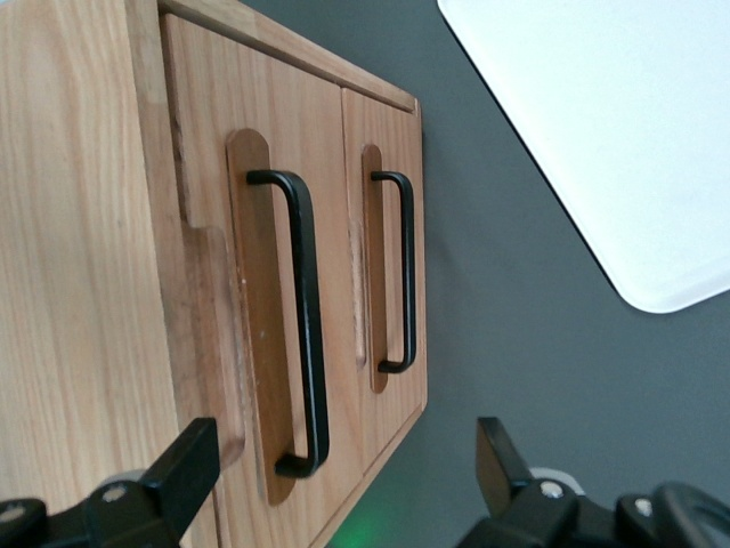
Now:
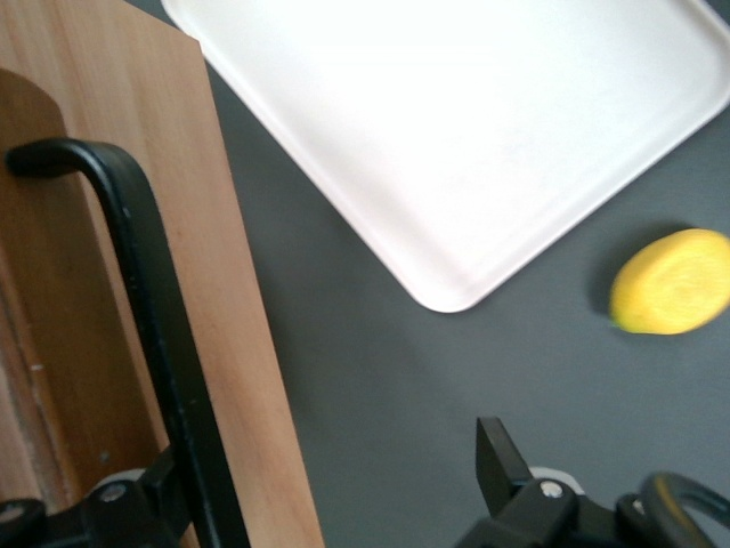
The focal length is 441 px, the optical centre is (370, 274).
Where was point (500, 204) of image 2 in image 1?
[729, 225]
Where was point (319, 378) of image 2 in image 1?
[502, 348]
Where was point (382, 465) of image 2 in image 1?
[543, 435]
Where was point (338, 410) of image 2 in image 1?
[512, 379]
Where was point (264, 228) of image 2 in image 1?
[482, 210]
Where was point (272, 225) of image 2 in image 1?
[490, 208]
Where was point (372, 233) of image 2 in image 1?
[589, 231]
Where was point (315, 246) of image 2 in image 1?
[528, 233]
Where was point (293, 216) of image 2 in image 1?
[513, 203]
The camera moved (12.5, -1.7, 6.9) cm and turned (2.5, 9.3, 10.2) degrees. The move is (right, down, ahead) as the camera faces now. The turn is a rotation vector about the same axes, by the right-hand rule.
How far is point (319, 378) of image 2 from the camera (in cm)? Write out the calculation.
Same point in image 1: (502, 348)
Lens distortion: small
Corrected for the turn = (502, 348) rotated by (-2.5, -9.3, -10.2) degrees = (440, 347)
Disparity in x = 440 - 319 = 121 px
Pixels from centre = 440 - 370 = 70 px
Depth = (focal length * move right - pixels from centre * move ahead) / disparity = (441 * 12.5 - 70 * 6.9) / 121 = (5512.5 - 483) / 121 = 5029.5 / 121 = 41.6 cm
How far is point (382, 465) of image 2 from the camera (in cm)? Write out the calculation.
Same point in image 1: (543, 435)
Lens distortion: small
Corrected for the turn = (543, 435) rotated by (-2.5, -9.3, -10.2) degrees = (493, 422)
Disparity in x = 493 - 382 = 111 px
Pixels from centre = 493 - 370 = 123 px
Depth = (focal length * move right - pixels from centre * move ahead) / disparity = (441 * 12.5 - 123 * 6.9) / 111 = (5512.5 - 848.7) / 111 = 4663.8 / 111 = 42.0 cm
